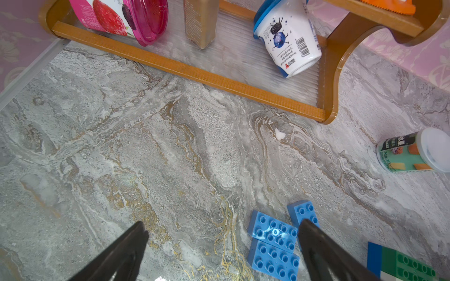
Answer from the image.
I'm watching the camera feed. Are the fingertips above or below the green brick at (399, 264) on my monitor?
above
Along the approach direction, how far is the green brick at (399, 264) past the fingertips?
~5.8cm
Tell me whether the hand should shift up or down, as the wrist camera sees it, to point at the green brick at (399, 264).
down
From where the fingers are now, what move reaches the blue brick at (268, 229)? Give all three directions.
right by 6.1cm, down by 11.5cm and forward by 7.8cm
